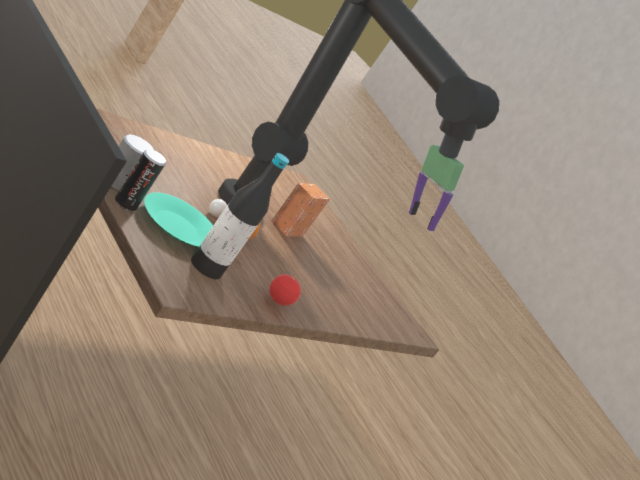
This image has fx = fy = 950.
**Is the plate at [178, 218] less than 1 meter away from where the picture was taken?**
No

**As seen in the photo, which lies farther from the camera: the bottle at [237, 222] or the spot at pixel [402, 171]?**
spot at pixel [402, 171]

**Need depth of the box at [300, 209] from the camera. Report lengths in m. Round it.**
2.4

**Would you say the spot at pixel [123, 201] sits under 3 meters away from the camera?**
Yes

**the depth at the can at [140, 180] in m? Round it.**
2.0

